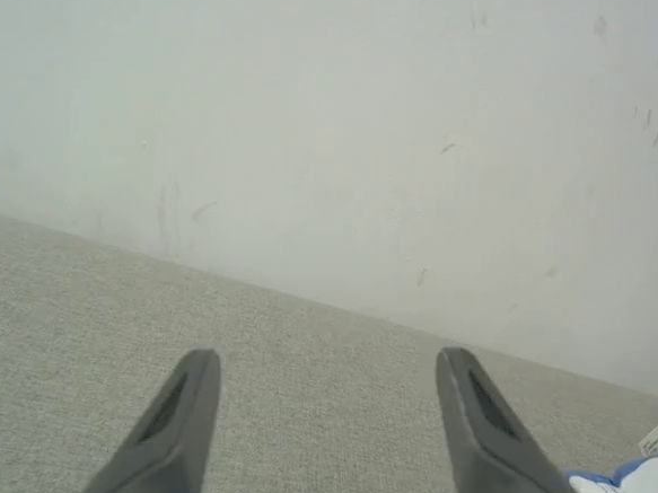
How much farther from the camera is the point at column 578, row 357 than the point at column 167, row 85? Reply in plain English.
The point at column 578, row 357 is farther by 11.1 cm.
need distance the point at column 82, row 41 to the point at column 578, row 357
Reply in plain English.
About 58.2 cm.
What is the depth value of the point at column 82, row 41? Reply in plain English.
About 48.6 cm from the camera.
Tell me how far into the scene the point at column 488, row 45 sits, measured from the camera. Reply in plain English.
I'd say 48.1 cm.
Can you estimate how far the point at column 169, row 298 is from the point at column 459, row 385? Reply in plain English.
They're about 30.3 cm apart.
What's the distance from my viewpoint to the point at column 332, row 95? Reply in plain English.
Estimated at 50.1 cm.
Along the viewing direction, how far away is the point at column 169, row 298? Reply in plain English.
Depth: 36.7 cm.
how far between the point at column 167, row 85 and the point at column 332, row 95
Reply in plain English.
I get 14.3 cm.
